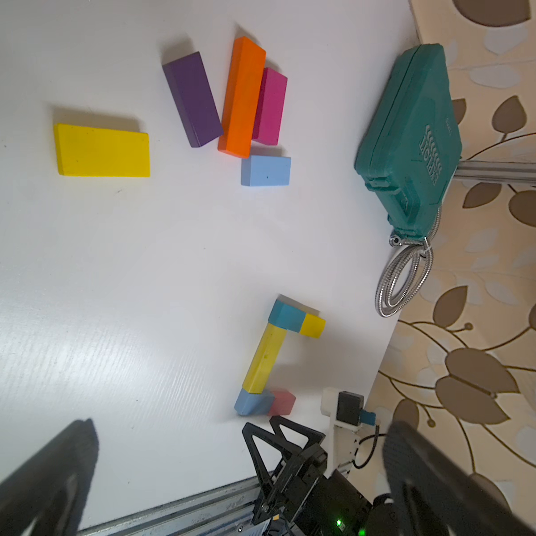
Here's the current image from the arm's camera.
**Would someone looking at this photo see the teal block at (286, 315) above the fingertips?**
Yes.

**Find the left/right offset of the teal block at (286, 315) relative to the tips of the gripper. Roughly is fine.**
6 cm right, approximately.

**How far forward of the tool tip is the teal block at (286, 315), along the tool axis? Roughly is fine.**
Close to 26 cm.

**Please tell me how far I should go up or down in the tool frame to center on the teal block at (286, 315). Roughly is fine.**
It's 14 cm down.

